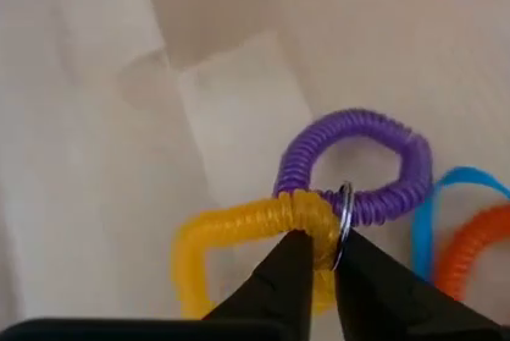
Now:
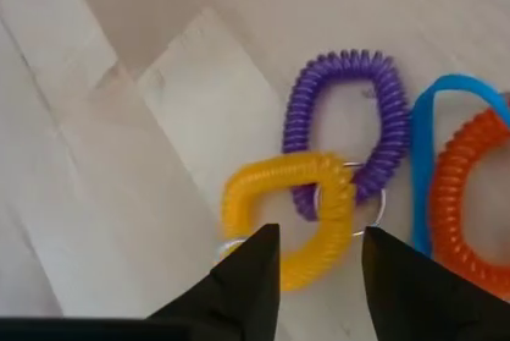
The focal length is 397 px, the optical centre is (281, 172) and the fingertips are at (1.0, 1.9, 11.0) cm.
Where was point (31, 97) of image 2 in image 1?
[53, 53]
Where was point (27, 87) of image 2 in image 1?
[51, 45]
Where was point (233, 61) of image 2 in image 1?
[280, 86]
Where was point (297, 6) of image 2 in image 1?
[353, 58]
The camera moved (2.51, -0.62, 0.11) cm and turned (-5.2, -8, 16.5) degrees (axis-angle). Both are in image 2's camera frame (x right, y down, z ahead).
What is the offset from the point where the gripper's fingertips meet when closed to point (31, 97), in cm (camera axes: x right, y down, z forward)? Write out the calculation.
In image 1: (53, 53)
Lens distortion: small
Corrected for the turn = (53, 53) rotated by (5.2, 8, -16.5) degrees = (89, 83)
Disparity in x = 89 - 31 = 58 px
Pixels from centre = 89 - 281 = -192 px
Depth = (focal length * move right - pixels from centre * move ahead) / disparity = (397 * 2.51 - (-192) * 0.11) / 58 = (996.47 - (-21.12)) / 58 = 1017.59 / 58 = 17.5 cm
Right of the camera: about -11.2 cm
Down from the camera: about -3.4 cm
From the fingertips = (right, down, depth) - fingertips = (-11.2, -3.4, 17.5) - (1.0, 1.9, 11.0) = (-12.2, -5.3, 6.5) cm
Between the fingers? no
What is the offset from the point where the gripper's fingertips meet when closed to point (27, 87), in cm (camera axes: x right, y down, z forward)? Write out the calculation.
In image 1: (51, 45)
Lens distortion: small
Corrected for the turn = (51, 45) rotated by (5.2, 8, -16.5) degrees = (85, 76)
Disparity in x = 85 - 27 = 58 px
Pixels from centre = 85 - 281 = -196 px
Depth = (focal length * move right - pixels from centre * move ahead) / disparity = (397 * 2.51 - (-196) * 0.11) / 58 = (996.47 - (-21.56)) / 58 = 1018.03 / 58 = 17.6 cm
Right of the camera = (x - centre x) * depth / focal length = (27 - 281) * 17.6 / 397 = -11.3 cm
Down from the camera = (y - centre y) * depth / focal length = (87 - 172) * 17.6 / 397 = -3.8 cm
From the fingertips = (right, down, depth) - fingertips = (-11.3, -3.8, 17.6) - (1.0, 1.9, 11.0) = (-12.3, -5.7, 6.6) cm
Between the fingers? no
